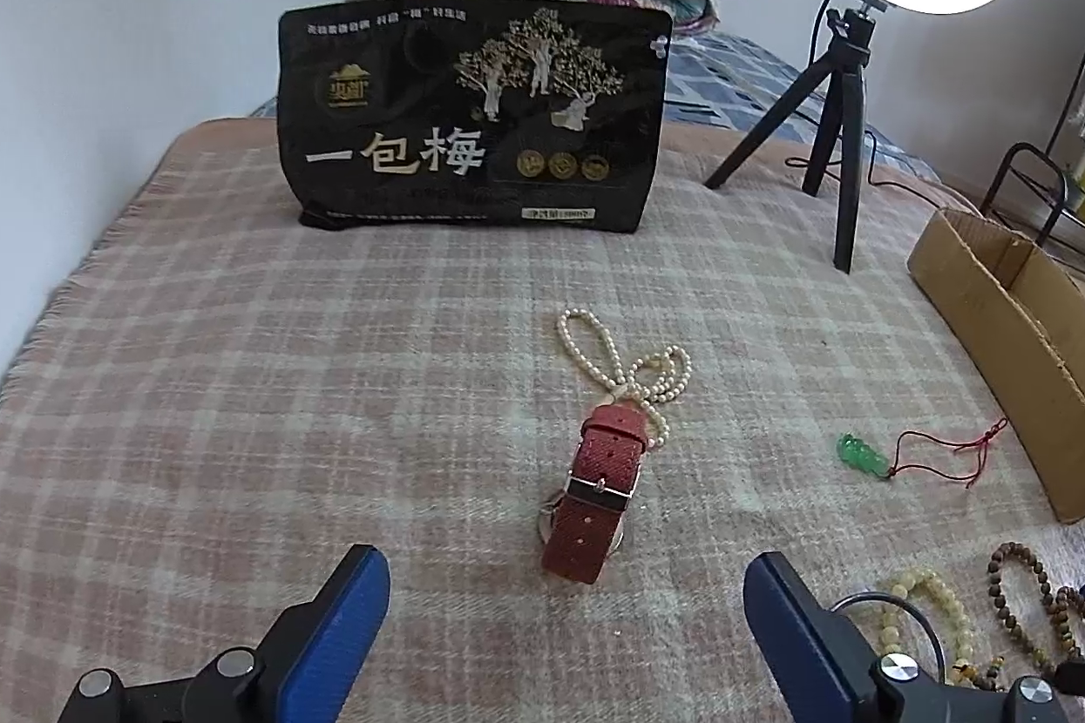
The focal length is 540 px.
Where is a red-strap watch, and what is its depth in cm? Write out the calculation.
Position in the image: (604, 474)
Edge pixels: (567, 482), (629, 503)
Apparent size = sqrt((629 - 567)**2 + (503 - 482)**2) = 65 px
Real size ~ 1.9 cm
Distance = focal length * real size / apparent size = 540 * 1.9 / 65 = 15.8 cm
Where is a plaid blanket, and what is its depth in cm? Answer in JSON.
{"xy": [241, 395], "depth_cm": 22.2}
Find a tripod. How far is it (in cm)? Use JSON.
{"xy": [842, 65], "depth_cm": 29.4}
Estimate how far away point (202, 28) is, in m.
0.36
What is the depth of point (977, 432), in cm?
25.6
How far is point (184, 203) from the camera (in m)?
0.33
